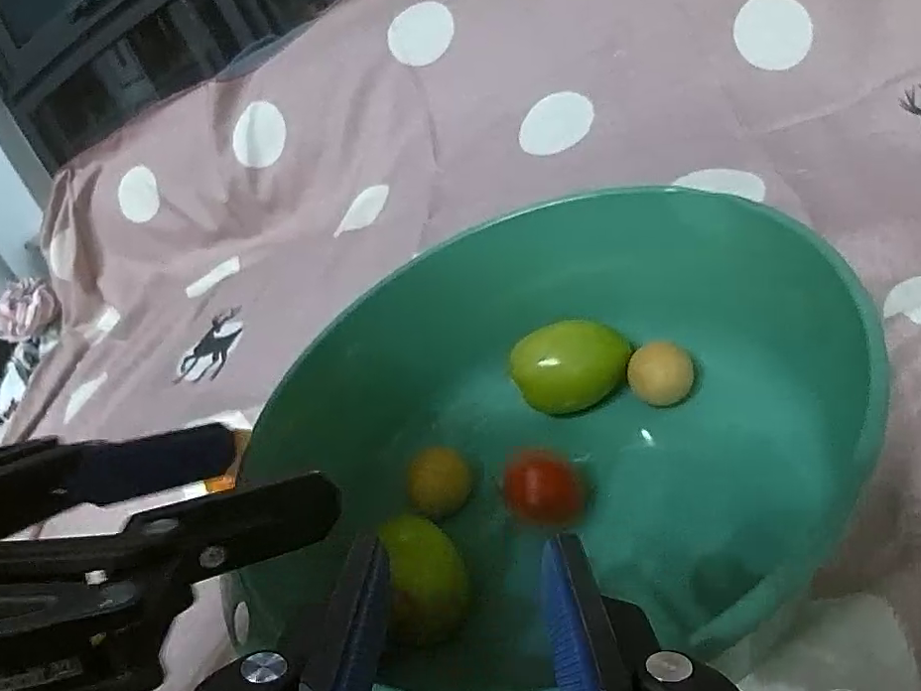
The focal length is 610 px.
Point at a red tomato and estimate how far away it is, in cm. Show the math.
Position in the image: (542, 485)
Edges: (502, 486), (589, 490)
Size in pixels = sqrt((589 - 502)^2 + (490 - 486)^2) = 87 px
Real size ≈ 3.2 cm
Depth = focal length * real size / size in pixels = 610 * 3.2 / 87 = 22.4 cm
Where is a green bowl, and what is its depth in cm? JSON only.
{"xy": [852, 332], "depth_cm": 14.4}
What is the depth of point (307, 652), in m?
0.08
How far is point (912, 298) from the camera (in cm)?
22.3
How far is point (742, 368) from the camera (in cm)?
22.5
